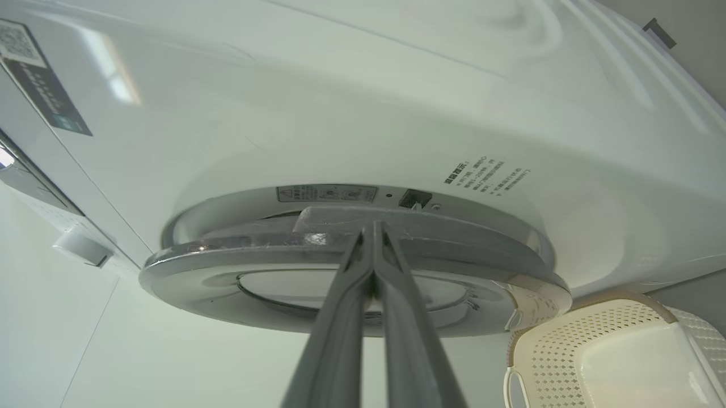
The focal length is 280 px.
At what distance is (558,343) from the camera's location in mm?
416

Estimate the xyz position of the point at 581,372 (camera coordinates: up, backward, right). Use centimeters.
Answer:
(-25.0, -44.5, 36.3)

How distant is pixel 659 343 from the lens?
34.3 cm

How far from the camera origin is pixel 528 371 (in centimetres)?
44.4

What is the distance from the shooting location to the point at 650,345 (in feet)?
1.164

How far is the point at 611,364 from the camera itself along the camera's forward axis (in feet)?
1.360

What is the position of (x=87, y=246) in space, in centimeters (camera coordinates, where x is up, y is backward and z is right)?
(-2.7, -30.3, -31.2)

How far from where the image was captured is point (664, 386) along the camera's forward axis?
35.3 centimetres

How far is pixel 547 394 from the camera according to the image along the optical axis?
17.33 inches

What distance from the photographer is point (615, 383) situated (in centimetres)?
41.3

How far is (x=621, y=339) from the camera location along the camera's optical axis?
0.365m
